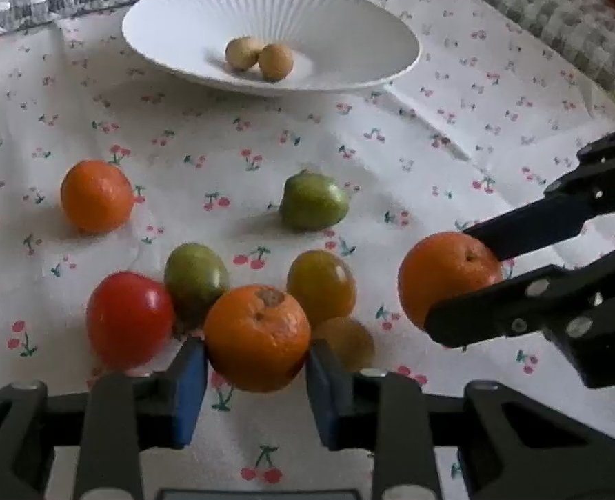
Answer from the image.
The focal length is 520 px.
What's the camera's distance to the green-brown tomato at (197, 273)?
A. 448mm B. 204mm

B

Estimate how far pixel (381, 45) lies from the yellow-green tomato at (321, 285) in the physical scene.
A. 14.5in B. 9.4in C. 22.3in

B

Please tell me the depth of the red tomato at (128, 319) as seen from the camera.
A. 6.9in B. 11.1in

A

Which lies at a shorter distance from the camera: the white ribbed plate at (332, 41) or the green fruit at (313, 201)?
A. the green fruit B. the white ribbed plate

A

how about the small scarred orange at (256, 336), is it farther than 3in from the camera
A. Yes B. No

A

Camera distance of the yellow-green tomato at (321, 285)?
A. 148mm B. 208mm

B

